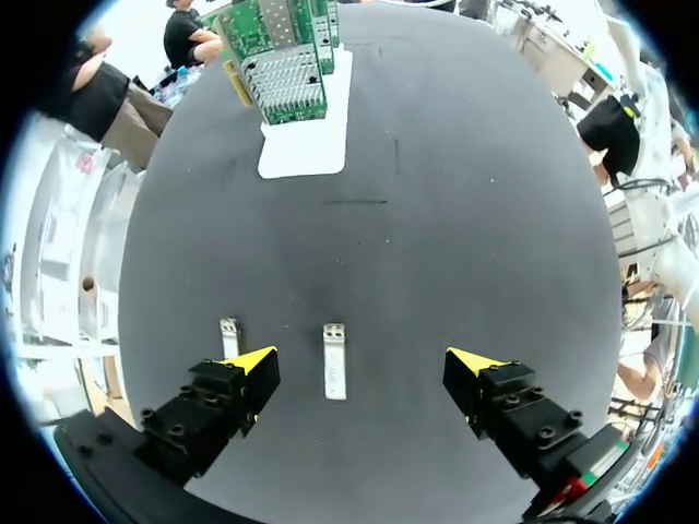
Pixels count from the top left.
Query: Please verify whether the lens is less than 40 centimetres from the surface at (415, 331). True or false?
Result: True.
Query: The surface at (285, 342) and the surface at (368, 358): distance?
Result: 64 millimetres.
